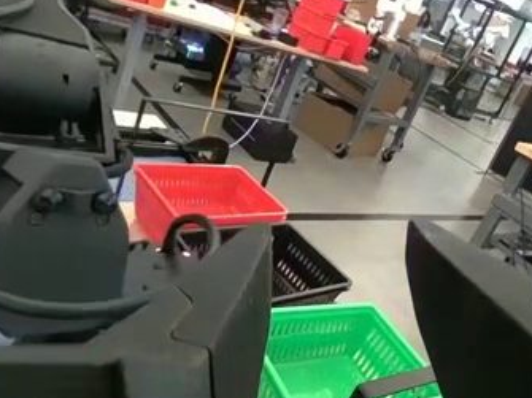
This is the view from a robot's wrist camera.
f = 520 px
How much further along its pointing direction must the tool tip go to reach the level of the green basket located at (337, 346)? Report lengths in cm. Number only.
28.7

